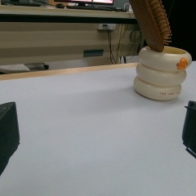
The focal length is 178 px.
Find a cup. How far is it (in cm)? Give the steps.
Location: (162, 73)
Opposite edges: (136, 68), (186, 77)
Size in pixels = sqrt((186 - 136)**2 + (77 - 68)**2) = 51 px
Real size ~ 10.0 cm
Distance from the camera = focal length * real size / size in pixels = 178 * 10.0 / 51 = 34.9 cm
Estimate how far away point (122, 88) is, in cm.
42.1
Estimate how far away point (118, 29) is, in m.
1.657
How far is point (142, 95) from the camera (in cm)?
39.5
